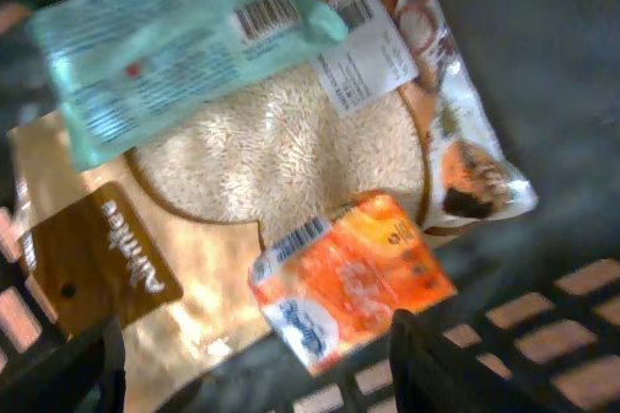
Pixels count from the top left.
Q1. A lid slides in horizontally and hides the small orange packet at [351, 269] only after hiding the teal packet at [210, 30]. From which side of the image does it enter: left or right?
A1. Left

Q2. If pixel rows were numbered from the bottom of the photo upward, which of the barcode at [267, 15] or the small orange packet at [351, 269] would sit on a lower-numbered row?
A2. The small orange packet

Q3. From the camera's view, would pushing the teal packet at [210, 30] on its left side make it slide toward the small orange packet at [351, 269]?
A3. Yes

